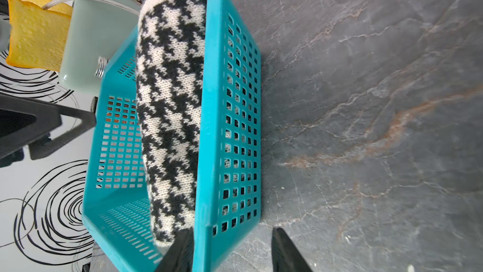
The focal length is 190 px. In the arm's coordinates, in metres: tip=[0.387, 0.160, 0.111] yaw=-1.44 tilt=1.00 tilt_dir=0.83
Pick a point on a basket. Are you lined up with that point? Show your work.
Basket: at (116, 212)
Going straight down, the gripper lands at: (318, 212)
Error right in the image ≈ -0.256 m
Error up in the image ≈ -0.021 m
Image right, in the arm's axes = (cos(yaw), sin(yaw)) = (cos(-1.44), sin(-1.44)) = (0.130, -0.991)
Image up, in the arm's axes = (-sin(yaw), cos(yaw)) = (0.991, 0.130)
Move = error right × image right + error up × image up = -0.256 × (0.130, -0.991) + (-0.021) × (0.991, 0.130) = (-0.054, 0.251) m
Target = tip + move = (0.387, 0.160) + (-0.054, 0.251) = (0.333, 0.411) m
Distance to move = √((-0.054)² + 0.251²) = 0.257 m
Lined up (within 0.02 m)? 0.257 ≥ 0.02, so no
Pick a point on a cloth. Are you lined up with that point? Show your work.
Cloth: at (172, 17)
Going straight down, the gripper lands at: (318, 212)
Error right in the image ≈ -0.081 m
Error up in the image ≈ 0.167 m
Image right, in the arm's axes = (cos(yaw), sin(yaw)) = (cos(-1.44), sin(-1.44)) = (0.130, -0.991)
Image up, in the arm's axes = (-sin(yaw), cos(yaw)) = (0.991, 0.130)
Move = error right × image right + error up × image up = -0.081 × (0.130, -0.991) + 0.167 × (0.991, 0.130) = (0.155, 0.102) m
Target = tip + move = (0.387, 0.160) + (0.155, 0.102) = (0.542, 0.262) m
Distance to move = √(0.155² + 0.102²) = 0.186 m
Lined up (within 0.02 m)? 0.186 ≥ 0.02, so no
